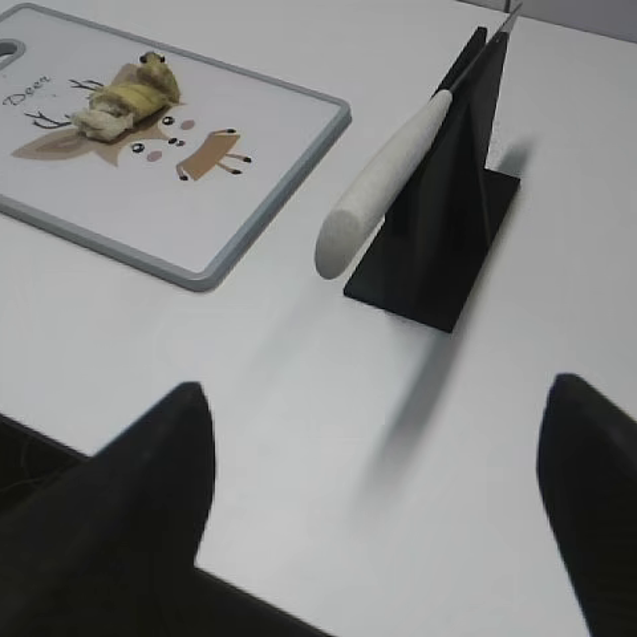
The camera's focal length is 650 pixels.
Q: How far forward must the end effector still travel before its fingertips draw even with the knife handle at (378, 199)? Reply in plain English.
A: The forward offset of the knife handle at (378, 199) from the gripper's fingertips along the tool axis is 18.3 cm.
